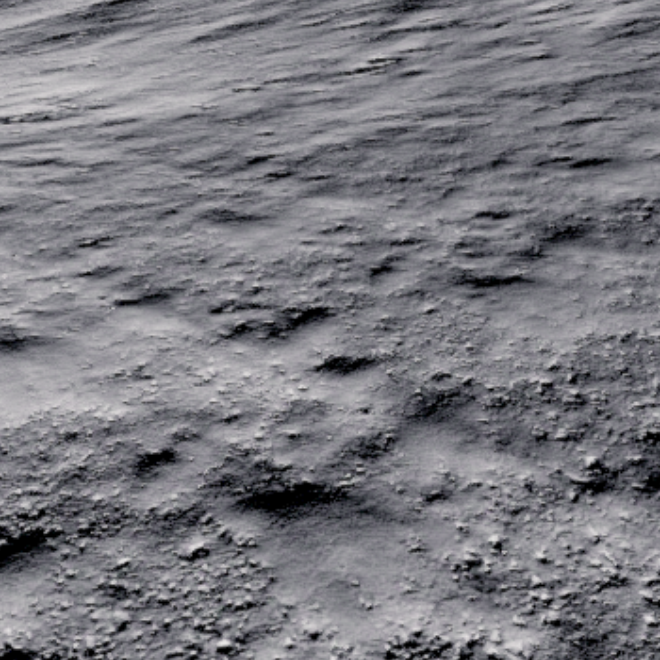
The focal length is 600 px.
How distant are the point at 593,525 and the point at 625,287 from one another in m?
3.68

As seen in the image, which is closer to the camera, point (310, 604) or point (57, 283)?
point (310, 604)

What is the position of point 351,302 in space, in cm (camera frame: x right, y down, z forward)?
(25, -34, 775)

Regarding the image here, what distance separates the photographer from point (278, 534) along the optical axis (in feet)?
16.1

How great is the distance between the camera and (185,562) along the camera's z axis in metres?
4.68

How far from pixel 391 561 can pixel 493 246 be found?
5.30m

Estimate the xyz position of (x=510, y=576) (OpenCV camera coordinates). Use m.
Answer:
(1.35, 1.87, 4.64)

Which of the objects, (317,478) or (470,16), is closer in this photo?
(317,478)

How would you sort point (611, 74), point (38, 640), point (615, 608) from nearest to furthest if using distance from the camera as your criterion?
point (38, 640) < point (615, 608) < point (611, 74)

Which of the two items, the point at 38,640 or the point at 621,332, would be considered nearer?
the point at 38,640

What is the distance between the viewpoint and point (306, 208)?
33.2ft

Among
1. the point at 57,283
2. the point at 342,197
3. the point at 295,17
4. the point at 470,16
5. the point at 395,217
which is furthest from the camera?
the point at 295,17

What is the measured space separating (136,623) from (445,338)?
442 cm

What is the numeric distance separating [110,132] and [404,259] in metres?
9.76

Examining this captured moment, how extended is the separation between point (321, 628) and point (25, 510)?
2.76 meters

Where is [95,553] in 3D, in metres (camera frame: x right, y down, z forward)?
(-1.91, 1.82, 4.71)

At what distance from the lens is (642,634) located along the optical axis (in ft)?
14.1

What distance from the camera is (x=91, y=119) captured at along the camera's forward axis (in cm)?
1597

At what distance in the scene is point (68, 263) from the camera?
8.91 m

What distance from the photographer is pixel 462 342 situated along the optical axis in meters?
6.99

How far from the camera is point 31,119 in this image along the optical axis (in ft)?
54.7

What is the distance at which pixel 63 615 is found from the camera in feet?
14.0

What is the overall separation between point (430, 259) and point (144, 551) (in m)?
5.50
